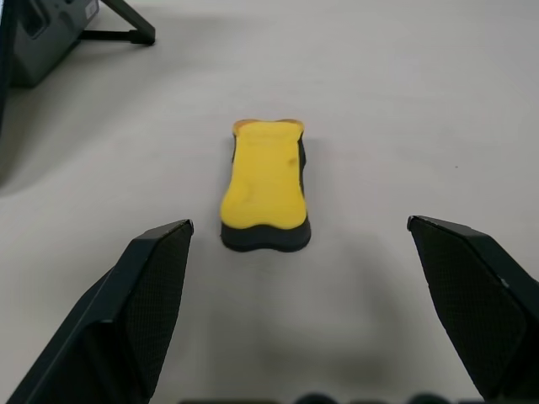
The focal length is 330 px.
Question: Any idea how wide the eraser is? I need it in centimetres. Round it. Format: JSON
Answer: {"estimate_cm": 3}

